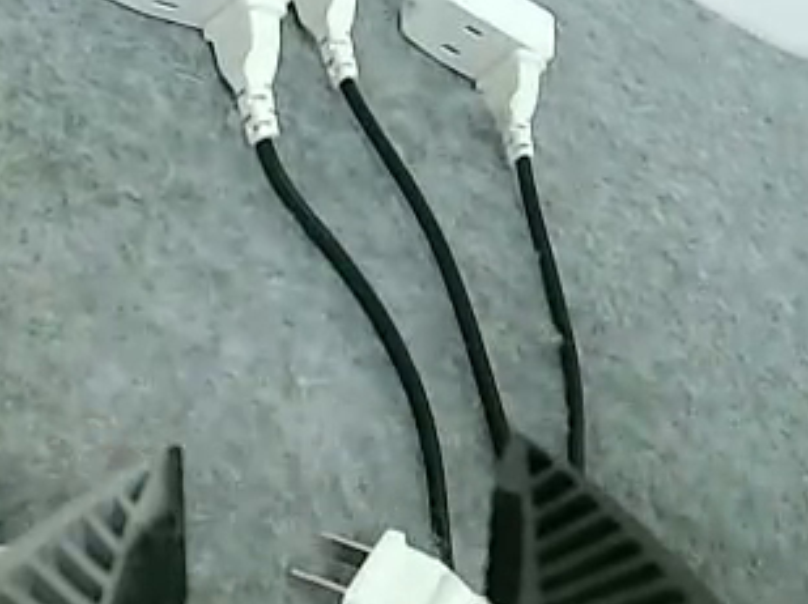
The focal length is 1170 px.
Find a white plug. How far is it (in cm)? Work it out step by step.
Pixel: (464, 19)
Edges: (458, 74), (537, 6)
Span in pixels = √((537 - 458)² + (74 - 6)²) = 104 px
Actual span ≈ 3.6 cm
Distance from the camera = focal length · actual span / span in pixels = 1170 · 3.6 / 104 = 40.5 cm
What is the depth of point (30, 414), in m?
0.232
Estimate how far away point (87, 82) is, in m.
0.297
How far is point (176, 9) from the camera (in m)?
0.325
